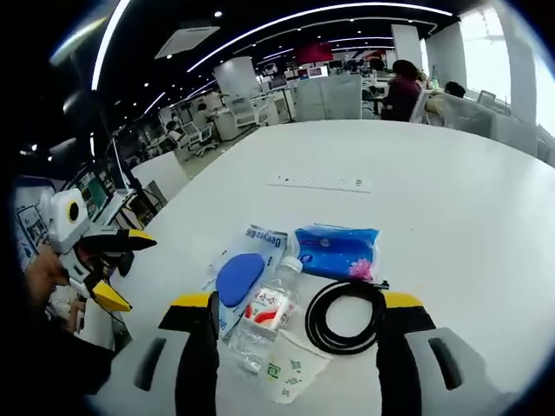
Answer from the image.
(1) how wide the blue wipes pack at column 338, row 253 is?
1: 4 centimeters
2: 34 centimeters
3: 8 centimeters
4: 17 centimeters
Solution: 3
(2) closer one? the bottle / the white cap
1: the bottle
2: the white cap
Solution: 1
